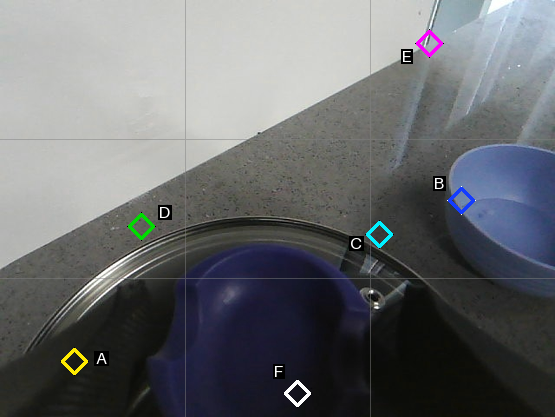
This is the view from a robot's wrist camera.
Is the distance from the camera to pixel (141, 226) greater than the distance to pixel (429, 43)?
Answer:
No.
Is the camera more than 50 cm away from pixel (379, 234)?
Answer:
No.
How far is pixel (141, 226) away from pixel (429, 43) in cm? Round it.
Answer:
Approx. 56 cm.
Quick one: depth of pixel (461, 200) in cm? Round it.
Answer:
Approx. 40 cm.
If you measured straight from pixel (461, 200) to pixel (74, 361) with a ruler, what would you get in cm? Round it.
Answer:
Approx. 39 cm.
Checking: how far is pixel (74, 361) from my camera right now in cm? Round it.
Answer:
Approx. 7 cm.
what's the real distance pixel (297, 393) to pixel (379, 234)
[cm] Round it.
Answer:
Approx. 31 cm.
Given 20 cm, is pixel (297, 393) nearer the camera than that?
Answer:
Yes.
